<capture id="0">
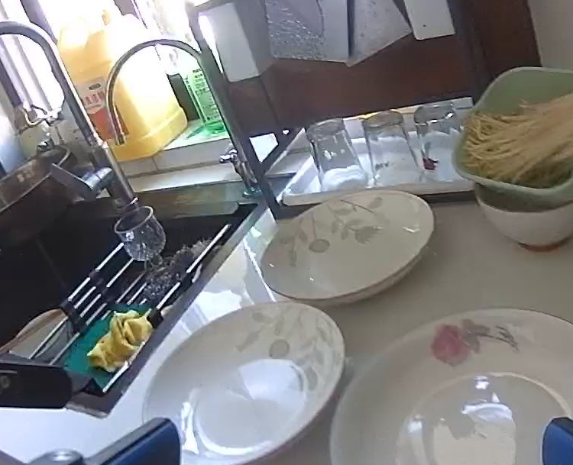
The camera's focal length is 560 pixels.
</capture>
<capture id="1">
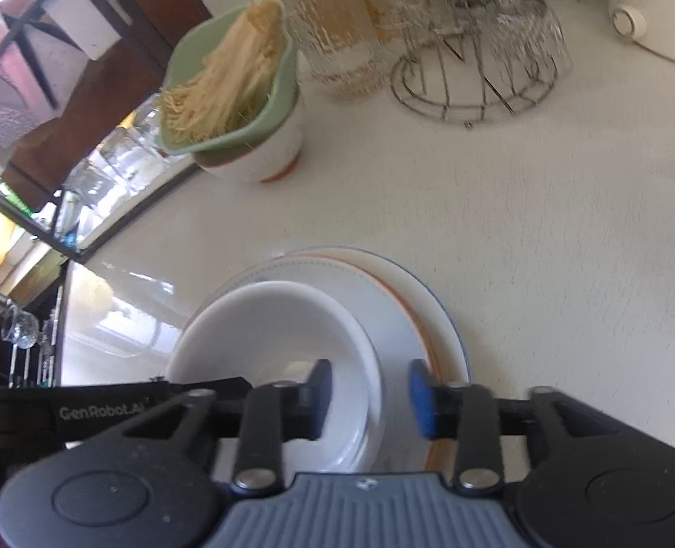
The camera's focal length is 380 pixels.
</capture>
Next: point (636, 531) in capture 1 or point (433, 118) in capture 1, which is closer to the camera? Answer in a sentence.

Between point (636, 531) in capture 1 and point (433, 118) in capture 1, the one that comes first in depth is point (636, 531) in capture 1.

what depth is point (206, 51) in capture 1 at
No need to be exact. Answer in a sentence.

The z-distance from the camera to point (206, 51) in capture 1 is 0.30 meters.

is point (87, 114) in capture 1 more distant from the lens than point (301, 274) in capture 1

Yes.

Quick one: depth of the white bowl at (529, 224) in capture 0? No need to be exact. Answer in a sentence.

The distance between the lens and the white bowl at (529, 224) in capture 0 is 0.45 meters.

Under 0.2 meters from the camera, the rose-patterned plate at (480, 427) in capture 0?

No.

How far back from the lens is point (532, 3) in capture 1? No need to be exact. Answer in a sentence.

The range from the camera to point (532, 3) in capture 1 is 0.21 meters.

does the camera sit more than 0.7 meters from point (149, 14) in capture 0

Yes.

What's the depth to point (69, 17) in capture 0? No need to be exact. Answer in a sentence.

The estimated depth of point (69, 17) in capture 0 from the camera is 0.98 meters.

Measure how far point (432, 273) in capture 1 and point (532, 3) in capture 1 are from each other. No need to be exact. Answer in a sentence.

distance from point (432, 273) in capture 1 to point (532, 3) in capture 1 is roughly 0.23 meters

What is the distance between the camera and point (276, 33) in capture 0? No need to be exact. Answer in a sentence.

The range from the camera to point (276, 33) in capture 0 is 0.60 meters.

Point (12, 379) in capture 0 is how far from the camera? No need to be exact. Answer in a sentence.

From the lens, point (12, 379) in capture 0 is about 0.22 meters away.

